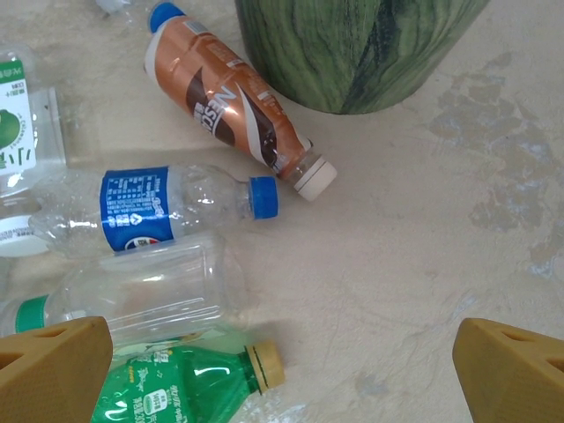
### Suppose the camera were aimed squarely at the blue-labelled bottle @ (141,208). Which way, right or left, should it pan to center the yellow cap @ (266,365)?
(1) right (2) left
(1)

### If a card slides sideways across the lens and the blue-labelled bottle @ (141,208) is still visible after the yellow cap @ (266,365) is hidden, which side did the card come from, left or right?
(1) left (2) right
(2)

### If you swept your gaze across the photo from one side edge to the other, which edge, left or right, should you start from to reach the green cap @ (32,314) as early as possible?
(1) left (2) right
(1)

